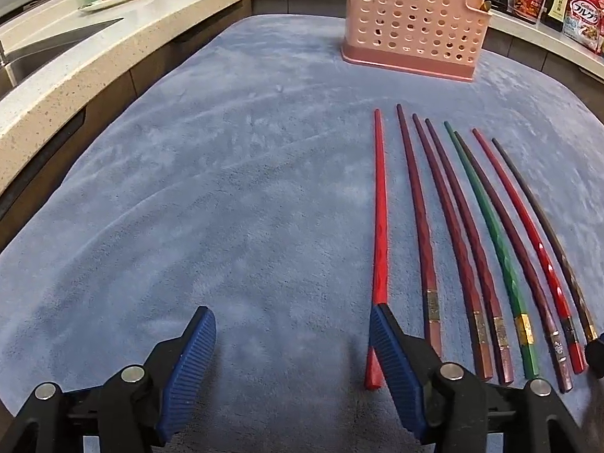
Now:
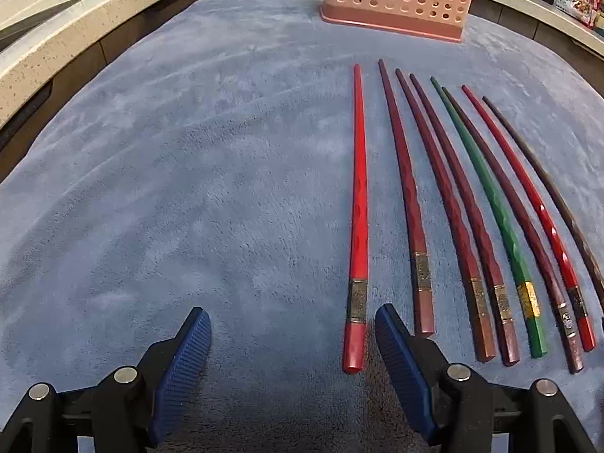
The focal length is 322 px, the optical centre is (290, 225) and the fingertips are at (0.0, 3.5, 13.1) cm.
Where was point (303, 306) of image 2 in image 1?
[333, 335]
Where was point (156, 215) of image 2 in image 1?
[201, 251]
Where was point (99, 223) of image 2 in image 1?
[146, 256]
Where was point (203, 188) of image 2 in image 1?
[244, 228]
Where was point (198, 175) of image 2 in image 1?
[238, 216]
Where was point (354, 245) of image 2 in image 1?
[375, 281]
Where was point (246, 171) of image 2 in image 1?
[281, 214]
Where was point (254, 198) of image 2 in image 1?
[290, 239]
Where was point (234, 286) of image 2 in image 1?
[273, 316]
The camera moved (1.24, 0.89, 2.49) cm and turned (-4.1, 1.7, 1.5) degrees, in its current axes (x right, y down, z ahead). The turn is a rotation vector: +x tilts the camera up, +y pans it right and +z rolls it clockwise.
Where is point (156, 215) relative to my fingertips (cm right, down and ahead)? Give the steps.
Match in image 1: (201, 251)
Lens distortion: too large to triangulate
Depth by eye ≈ 15.6 cm
Right of the camera ≈ -6.9 cm
Down from the camera ≈ -0.5 cm
Offset = (right, down, depth) - fingertips = (-6.9, -0.5, 15.6) - (0.0, 3.5, 13.1) = (-6.9, -4.0, 2.5) cm
Would closing now pinch that exact spot? no
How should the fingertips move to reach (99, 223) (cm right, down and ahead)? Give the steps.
Match in image 1: (146, 256)
Lens distortion: too large to triangulate
Depth by eye ≈ 15.2 cm
Right of the camera ≈ -10.3 cm
Down from the camera ≈ -0.1 cm
Offset = (right, down, depth) - fingertips = (-10.3, -0.1, 15.2) - (0.0, 3.5, 13.1) = (-10.3, -3.6, 2.1) cm
Would closing now pinch that exact spot? no
